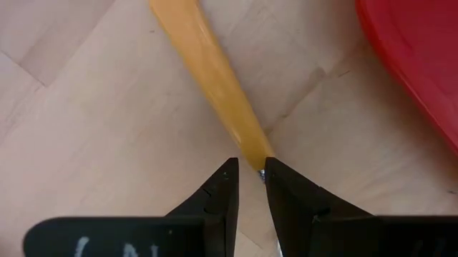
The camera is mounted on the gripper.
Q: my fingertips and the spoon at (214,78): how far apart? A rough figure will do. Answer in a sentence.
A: The gap from the gripper tips to the spoon at (214,78) is around 0.05 m.
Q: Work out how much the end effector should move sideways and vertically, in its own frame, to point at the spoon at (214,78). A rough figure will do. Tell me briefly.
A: It's 0.02 m to the left and 0.04 m up.
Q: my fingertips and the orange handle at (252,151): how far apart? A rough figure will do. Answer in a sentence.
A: The gap from the gripper tips to the orange handle at (252,151) is around 0.01 m.
